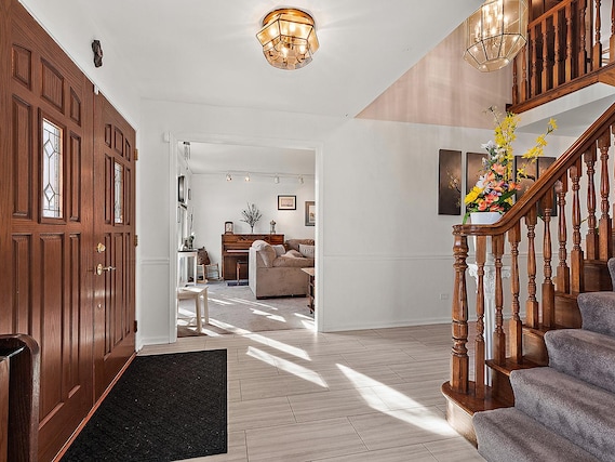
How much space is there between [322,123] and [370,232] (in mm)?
1423

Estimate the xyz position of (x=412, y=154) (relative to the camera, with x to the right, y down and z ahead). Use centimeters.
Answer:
(132, -97, 419)

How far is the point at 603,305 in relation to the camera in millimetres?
1786

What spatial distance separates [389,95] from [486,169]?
217 centimetres

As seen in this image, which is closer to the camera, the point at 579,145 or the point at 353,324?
the point at 579,145

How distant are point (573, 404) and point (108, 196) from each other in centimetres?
297

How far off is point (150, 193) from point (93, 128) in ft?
4.35

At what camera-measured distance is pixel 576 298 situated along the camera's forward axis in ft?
6.45

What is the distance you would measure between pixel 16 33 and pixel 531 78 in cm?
505

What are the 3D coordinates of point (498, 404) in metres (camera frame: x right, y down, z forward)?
(1.08, 0.98, 1.89)

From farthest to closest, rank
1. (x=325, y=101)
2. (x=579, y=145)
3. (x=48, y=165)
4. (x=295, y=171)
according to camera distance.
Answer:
(x=295, y=171)
(x=325, y=101)
(x=579, y=145)
(x=48, y=165)

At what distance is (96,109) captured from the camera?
2130mm

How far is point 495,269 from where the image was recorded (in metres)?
2.01

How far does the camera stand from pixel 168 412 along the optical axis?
2124 mm

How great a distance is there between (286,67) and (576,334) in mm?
2346

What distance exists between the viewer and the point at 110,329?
2422 millimetres

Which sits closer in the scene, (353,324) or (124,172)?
(124,172)

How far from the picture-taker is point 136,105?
315 centimetres

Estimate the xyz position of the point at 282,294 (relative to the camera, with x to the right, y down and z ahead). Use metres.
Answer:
(-0.45, 1.13, 5.80)

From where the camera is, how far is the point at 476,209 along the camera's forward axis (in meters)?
2.24

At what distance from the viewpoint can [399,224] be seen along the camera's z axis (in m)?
4.16

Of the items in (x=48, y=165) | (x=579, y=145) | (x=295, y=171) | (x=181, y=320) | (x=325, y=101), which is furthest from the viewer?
(x=295, y=171)

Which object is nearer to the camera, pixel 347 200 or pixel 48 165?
pixel 48 165
